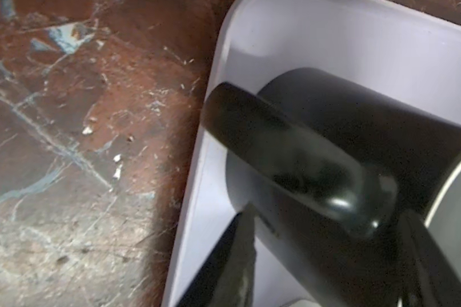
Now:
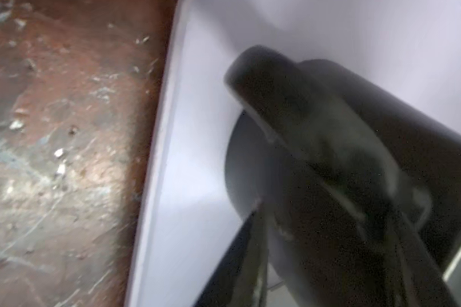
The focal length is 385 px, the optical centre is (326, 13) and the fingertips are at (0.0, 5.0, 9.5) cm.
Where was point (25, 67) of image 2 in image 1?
[99, 81]
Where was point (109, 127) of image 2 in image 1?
[158, 137]
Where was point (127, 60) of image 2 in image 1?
[176, 78]
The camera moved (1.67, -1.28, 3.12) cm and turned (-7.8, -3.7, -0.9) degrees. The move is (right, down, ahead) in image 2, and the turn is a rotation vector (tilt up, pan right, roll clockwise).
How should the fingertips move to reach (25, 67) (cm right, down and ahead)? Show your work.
Match in image 1: (99, 81)
Lens distortion: small
Corrected for the turn = (99, 81) rotated by (7.8, 3.7, 0.9) degrees = (134, 23)
Parallax in x = 134 - 25 = 109 px
Pixels from centre = 134 - 326 = -192 px
Depth = (focal length × move right - pixels from centre × move ahead) / parallax = (385 × 1.67 - (-192) × 3.12) / 109 = (642.95 - (-599.04)) / 109 = 1241.99 / 109 = 11.4 cm
Right of the camera = (x - centre x) × depth / focal length = (25 - 326) × 11.4 / 385 = -8.9 cm
Down from the camera = (y - centre y) × depth / focal length = (67 - 13) × 11.4 / 385 = 1.6 cm
Offset = (right, down, depth) - fingertips = (-8.9, 1.6, 11.4) - (0.0, 5.0, 9.5) = (-8.9, -3.4, 1.9) cm
Between the fingers? no
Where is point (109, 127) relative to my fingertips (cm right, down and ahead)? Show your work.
Match in image 1: (158, 137)
Lens distortion: small
Corrected for the turn = (158, 137) rotated by (7.8, 3.7, 0.9) degrees = (190, 77)
Parallax in x = 190 - 109 = 81 px
Pixels from centre = 190 - 326 = -136 px
Depth = (focal length × move right - pixels from centre × move ahead) / parallax = (385 × 1.67 - (-136) × 3.12) / 81 = (642.95 - (-424.32)) / 81 = 1067.27 / 81 = 13.2 cm
Right of the camera ≈ -7.4 cm
Down from the camera ≈ 3.7 cm
Offset = (right, down, depth) - fingertips = (-7.4, 3.7, 13.2) - (0.0, 5.0, 9.5) = (-7.4, -1.3, 3.7) cm
Between the fingers? no
